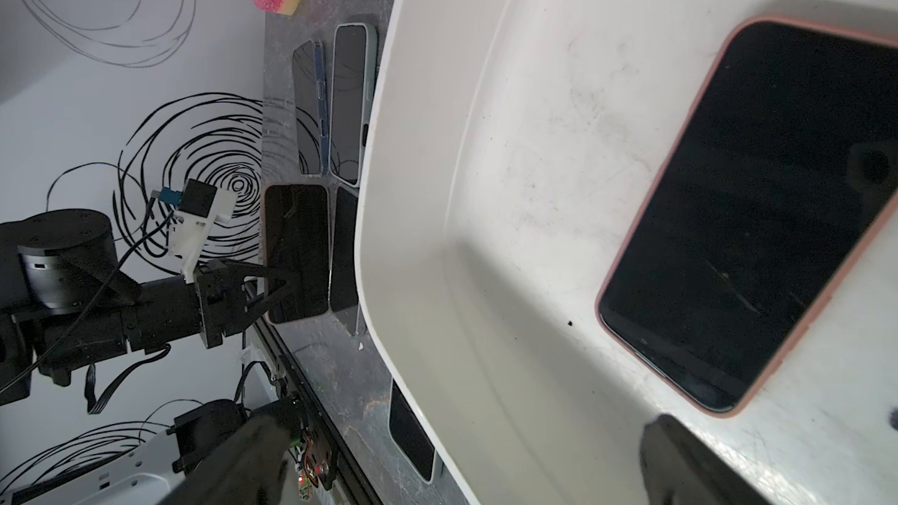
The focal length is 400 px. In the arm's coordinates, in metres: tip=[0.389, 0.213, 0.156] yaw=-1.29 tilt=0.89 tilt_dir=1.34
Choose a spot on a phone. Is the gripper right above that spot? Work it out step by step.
Phone: pixel (824, 111)
Spot straight below the gripper: (677, 309)
Offset right in the picture: about 0.047 m
Offset up in the picture: about 0.079 m
Picture right, in the arm's axes = (cos(yaw), sin(yaw)) = (cos(-1.29), sin(-1.29)) = (0.277, -0.961)
Picture up, in the arm's axes = (-sin(yaw), cos(yaw)) = (0.961, 0.277)
Move = offset right * picture right + offset up * picture up = 0.047 * (0.277, -0.961) + 0.079 * (0.961, 0.277) = (0.089, -0.023) m
New position = tip + move = (0.389, 0.213) + (0.089, -0.023) = (0.478, 0.190) m
Distance to move = sqrt(0.089^2 + (-0.023)^2) = 0.092 m
Lined up (within 0.02 m)? 0.092 >= 0.02, so no
